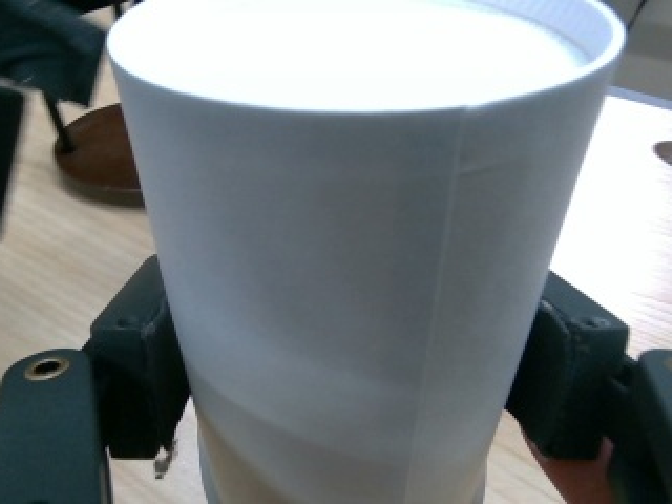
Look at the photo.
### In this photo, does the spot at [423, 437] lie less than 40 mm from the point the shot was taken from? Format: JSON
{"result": false}

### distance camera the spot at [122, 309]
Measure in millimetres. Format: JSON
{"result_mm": 70}

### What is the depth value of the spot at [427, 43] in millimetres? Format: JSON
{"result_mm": 54}

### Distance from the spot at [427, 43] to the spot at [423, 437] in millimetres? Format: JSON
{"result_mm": 51}

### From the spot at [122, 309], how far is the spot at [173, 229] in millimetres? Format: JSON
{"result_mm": 27}

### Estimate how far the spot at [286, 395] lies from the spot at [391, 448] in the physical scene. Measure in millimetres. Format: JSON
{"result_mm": 17}

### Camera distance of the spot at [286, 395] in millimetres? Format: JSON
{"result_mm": 58}

